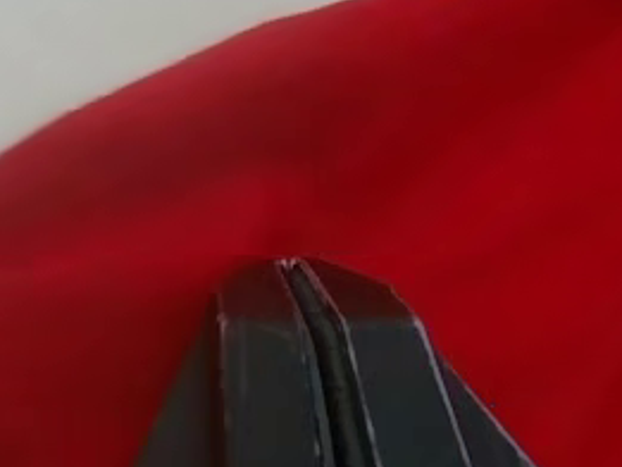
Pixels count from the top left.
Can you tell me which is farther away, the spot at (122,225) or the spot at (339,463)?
The spot at (122,225).

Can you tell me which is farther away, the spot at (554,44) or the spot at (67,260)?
The spot at (554,44).

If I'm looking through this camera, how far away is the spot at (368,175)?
10.8 cm.

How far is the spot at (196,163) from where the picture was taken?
10.1 cm.

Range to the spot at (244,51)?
10.9 cm.

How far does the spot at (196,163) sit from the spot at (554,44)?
5.1 cm.

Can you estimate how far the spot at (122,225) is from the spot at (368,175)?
2.9 cm.

